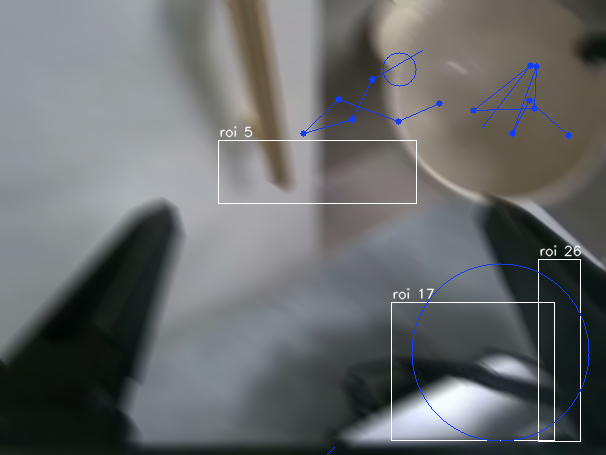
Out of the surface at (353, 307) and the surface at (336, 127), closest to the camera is the surface at (336, 127).
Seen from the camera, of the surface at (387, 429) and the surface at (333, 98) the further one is the surface at (387, 429).
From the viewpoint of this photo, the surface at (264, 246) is 42.2 centimeters away.
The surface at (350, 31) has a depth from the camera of 42.3 centimeters.
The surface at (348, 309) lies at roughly 77.1 centimeters from the camera.
